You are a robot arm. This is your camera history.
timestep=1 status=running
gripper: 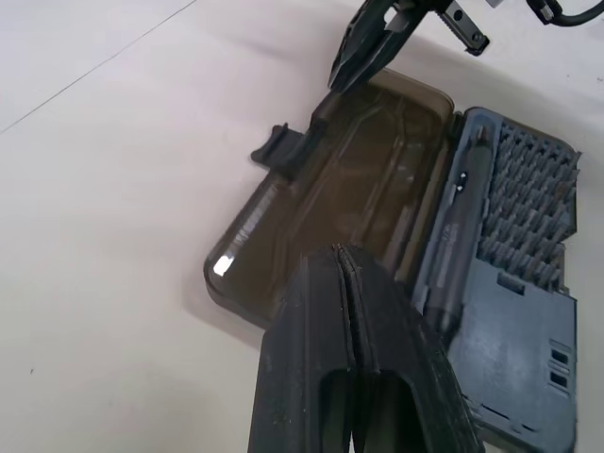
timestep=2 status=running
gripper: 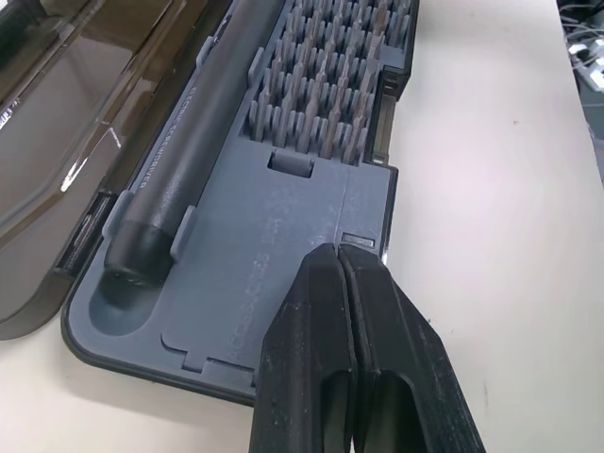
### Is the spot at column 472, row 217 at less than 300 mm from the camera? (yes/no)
Yes

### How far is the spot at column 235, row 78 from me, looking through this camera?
Looks like 125 mm.

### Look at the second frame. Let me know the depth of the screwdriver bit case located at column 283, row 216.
Its depth is about 113 mm.

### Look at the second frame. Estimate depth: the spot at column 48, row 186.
The spot at column 48, row 186 sits about 119 mm away.

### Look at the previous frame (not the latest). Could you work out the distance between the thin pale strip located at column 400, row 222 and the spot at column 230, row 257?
About 96 mm apart.

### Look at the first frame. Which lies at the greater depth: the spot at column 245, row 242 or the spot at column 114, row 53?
The spot at column 114, row 53 is further.

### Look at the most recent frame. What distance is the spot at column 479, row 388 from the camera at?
The camera is 115 mm from the spot at column 479, row 388.

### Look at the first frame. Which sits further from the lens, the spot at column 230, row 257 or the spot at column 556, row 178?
The spot at column 556, row 178 sits farther back.

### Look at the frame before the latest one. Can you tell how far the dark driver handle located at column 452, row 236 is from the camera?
194 mm.

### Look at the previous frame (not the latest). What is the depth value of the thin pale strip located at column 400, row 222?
It's 210 mm away.

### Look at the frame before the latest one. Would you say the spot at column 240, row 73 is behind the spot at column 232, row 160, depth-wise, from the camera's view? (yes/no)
Yes

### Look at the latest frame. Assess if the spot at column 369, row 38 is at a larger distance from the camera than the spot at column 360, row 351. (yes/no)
Yes

